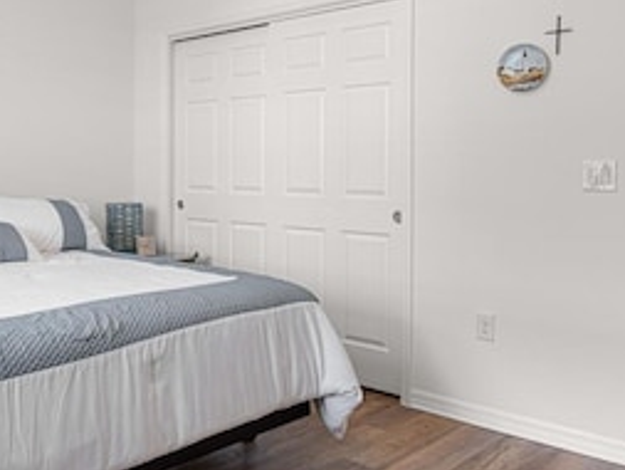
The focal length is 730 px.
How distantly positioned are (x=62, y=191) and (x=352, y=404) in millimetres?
2392

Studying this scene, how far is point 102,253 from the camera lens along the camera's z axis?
356cm

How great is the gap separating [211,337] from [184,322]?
0.41 feet

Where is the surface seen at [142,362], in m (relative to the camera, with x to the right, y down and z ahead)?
(-0.53, 0.38, 2.19)

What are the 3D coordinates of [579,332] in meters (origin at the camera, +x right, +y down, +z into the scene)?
(1.04, 0.38, 3.21)

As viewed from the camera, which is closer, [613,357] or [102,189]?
[613,357]

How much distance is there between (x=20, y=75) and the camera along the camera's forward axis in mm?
4001

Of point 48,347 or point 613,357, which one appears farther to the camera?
point 613,357

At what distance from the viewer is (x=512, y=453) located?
3.18 metres

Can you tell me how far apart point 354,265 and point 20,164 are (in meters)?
2.01

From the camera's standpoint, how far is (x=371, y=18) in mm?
3665

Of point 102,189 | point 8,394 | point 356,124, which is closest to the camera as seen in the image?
point 8,394

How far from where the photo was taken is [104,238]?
14.8 ft

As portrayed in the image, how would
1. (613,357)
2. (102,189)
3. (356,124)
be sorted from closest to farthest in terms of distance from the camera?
(613,357), (356,124), (102,189)

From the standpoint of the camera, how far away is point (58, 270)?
286 centimetres

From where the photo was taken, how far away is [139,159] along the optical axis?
474 centimetres

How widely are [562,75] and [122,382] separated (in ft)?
7.09

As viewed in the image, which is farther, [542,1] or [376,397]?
[376,397]

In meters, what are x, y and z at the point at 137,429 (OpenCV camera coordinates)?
(-0.54, 0.58, 2.17)

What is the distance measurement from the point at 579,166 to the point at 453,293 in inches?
30.9

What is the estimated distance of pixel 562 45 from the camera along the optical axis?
10.3 feet

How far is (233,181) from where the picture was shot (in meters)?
4.32

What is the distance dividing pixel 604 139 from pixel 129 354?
6.74 ft
